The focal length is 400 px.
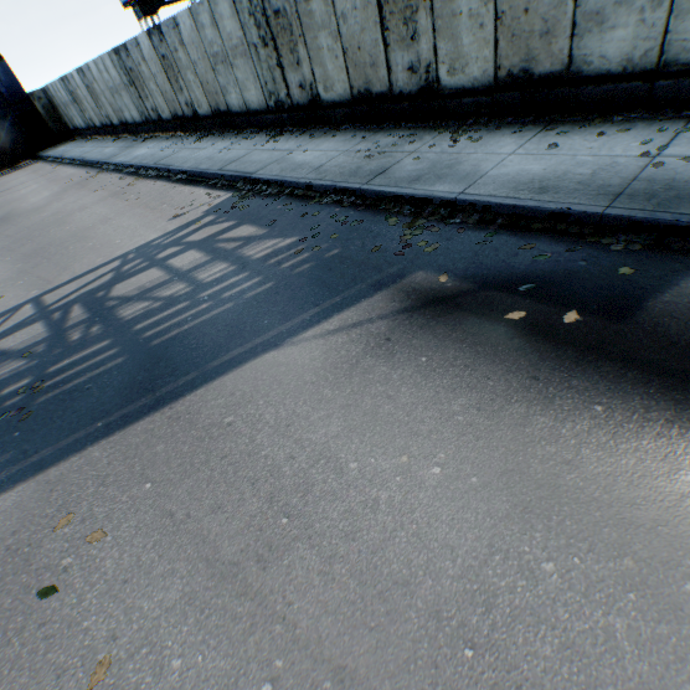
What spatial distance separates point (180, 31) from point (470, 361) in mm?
15263

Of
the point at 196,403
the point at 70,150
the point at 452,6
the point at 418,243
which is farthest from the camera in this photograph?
the point at 70,150

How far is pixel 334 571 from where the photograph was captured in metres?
2.60

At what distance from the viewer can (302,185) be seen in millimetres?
8178

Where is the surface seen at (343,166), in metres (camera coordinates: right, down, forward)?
(-0.06, -3.57, 8.09)

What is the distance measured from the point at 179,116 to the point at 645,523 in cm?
1948

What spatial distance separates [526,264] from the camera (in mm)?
4548

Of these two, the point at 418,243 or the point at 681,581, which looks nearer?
the point at 681,581

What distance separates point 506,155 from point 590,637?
6.33 metres

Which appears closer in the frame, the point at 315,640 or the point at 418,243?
the point at 315,640

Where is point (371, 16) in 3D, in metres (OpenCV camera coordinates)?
(0.52, -6.62, 8.23)

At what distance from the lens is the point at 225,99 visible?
13437mm

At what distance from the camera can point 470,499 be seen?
9.03 ft

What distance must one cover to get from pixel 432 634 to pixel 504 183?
551cm

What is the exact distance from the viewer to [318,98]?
1053 centimetres

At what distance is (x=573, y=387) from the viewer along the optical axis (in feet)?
10.6

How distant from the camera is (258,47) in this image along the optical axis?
35.8ft

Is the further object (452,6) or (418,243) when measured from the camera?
(452,6)

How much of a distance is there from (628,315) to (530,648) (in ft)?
9.36

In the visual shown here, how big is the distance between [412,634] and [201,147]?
49.8ft

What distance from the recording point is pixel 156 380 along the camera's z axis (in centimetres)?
466

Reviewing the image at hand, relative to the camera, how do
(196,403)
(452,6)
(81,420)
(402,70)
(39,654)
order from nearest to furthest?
(39,654) → (196,403) → (81,420) → (452,6) → (402,70)

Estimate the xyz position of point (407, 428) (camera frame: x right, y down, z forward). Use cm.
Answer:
(51, 70, 330)
